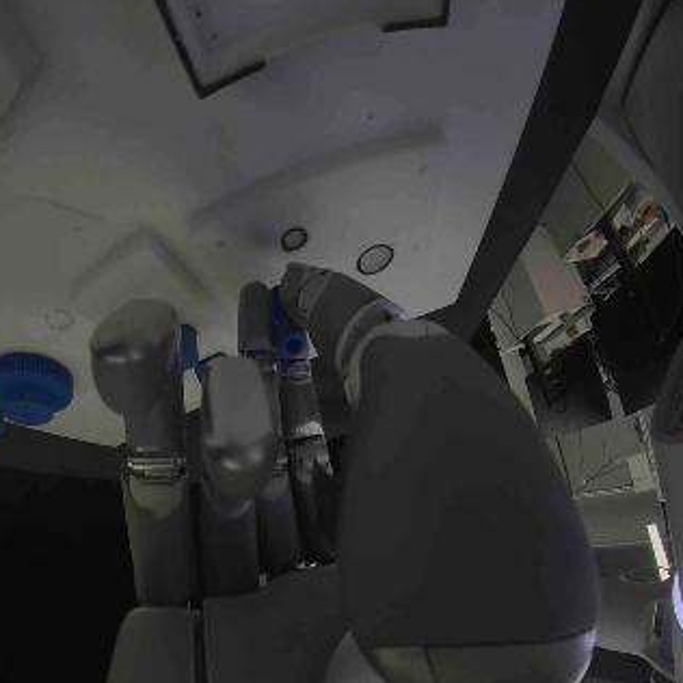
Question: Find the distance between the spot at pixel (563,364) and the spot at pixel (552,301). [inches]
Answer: Around 11.5in

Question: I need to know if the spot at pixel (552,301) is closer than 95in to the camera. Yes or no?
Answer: Yes

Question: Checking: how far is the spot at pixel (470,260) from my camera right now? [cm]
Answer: Around 20.3cm

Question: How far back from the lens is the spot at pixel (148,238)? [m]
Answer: Around 0.105m

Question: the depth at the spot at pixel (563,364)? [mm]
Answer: Around 1250mm

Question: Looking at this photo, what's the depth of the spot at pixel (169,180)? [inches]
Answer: Around 3.6in

